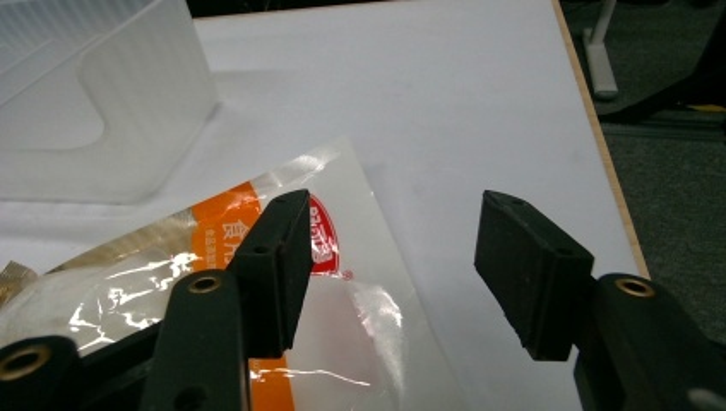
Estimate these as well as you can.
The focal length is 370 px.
<question>which of the spot at pixel column 382, row 362 and the spot at pixel column 714, row 131 does the camera see from farther away</question>
<answer>Between the spot at pixel column 382, row 362 and the spot at pixel column 714, row 131, the more distant from the lens is the spot at pixel column 714, row 131.</answer>
<question>Quick one: the spot at pixel column 618, row 134 nearer the lens than the packet at column 165, row 266? Yes or no?</question>
<answer>No.</answer>
<question>What is the distance between the camera and the spot at pixel column 555, row 110?</question>
<answer>The spot at pixel column 555, row 110 appears at a camera distance of 24.2 cm.</answer>
<question>What's the z-distance of the spot at pixel column 110, row 196 from the camera?</question>
<answer>Judging by eye, the spot at pixel column 110, row 196 is 23.6 cm from the camera.</answer>
<question>Which is the more faraway one, the spot at pixel column 725, row 194 or the spot at pixel column 521, row 134?</question>
<answer>Of the spot at pixel column 725, row 194 and the spot at pixel column 521, row 134, the one farther from the camera is the spot at pixel column 725, row 194.</answer>
